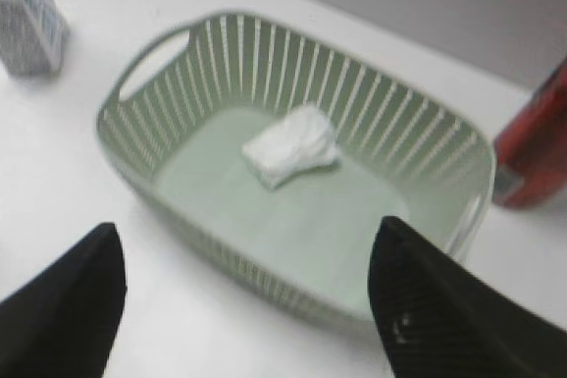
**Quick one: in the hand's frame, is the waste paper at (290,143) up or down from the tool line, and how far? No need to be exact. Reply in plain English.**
Go 2 inches down.

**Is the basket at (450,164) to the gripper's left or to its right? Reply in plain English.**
I'd say right.

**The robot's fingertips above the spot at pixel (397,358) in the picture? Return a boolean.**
True.

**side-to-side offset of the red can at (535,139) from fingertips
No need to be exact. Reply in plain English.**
My estimate is 7 inches right.

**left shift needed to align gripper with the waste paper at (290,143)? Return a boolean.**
False

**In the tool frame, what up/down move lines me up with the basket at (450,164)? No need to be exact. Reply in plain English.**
Go 2 inches down.

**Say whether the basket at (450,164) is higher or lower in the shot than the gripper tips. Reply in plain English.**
The basket at (450,164) is higher in the shot.

